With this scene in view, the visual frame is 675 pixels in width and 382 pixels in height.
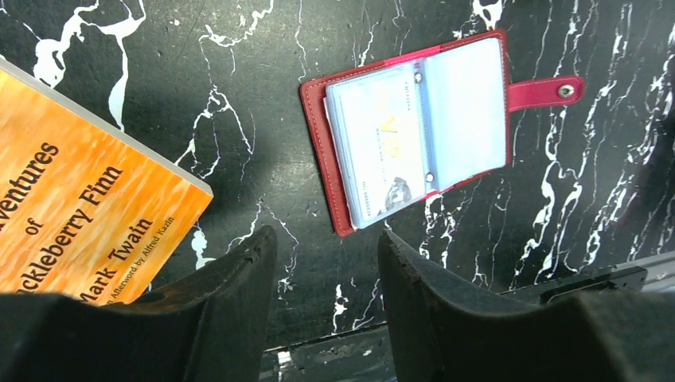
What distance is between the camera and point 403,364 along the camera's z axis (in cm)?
9.7

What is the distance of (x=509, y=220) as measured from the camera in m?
0.312

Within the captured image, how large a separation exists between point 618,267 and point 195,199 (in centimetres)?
50.8

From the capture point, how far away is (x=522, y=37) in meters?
0.256

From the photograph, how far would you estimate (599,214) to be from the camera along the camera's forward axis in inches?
14.67

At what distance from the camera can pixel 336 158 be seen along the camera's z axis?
21.6 centimetres

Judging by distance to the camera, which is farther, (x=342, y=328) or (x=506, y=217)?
(x=506, y=217)

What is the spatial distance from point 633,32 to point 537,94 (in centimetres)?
14.0

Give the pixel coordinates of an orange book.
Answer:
[79,215]

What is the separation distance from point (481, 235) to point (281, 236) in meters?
0.184

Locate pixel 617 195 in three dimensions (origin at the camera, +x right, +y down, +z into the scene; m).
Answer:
(0.317, 0.001, 0.376)

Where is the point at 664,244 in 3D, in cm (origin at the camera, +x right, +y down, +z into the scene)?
(45.3, 6.8, 46.2)

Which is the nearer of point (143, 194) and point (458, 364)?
point (458, 364)

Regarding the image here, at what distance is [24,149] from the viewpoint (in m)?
0.140

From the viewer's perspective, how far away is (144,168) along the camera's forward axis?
159mm

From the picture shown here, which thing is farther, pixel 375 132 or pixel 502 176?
pixel 502 176

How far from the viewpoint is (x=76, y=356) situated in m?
0.038

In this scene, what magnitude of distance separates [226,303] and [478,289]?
0.196 ft
